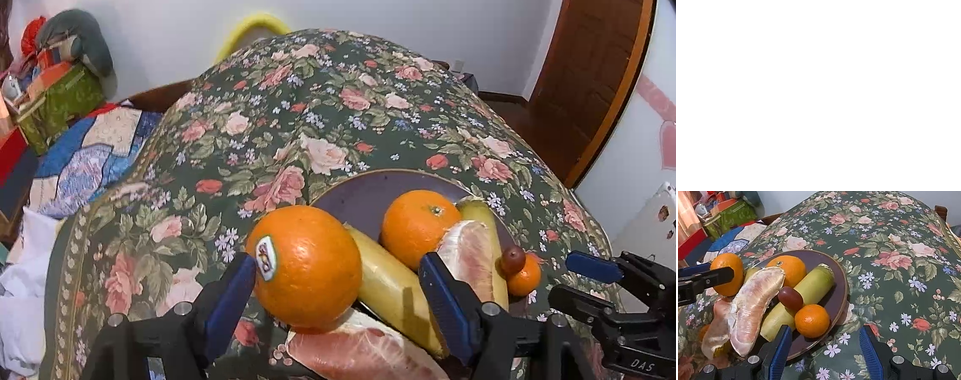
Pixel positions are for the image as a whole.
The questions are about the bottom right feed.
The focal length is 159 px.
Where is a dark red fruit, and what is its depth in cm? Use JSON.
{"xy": [790, 295], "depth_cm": 14.7}
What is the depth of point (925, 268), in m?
0.204
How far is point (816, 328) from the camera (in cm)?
14.3
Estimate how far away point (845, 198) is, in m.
0.453
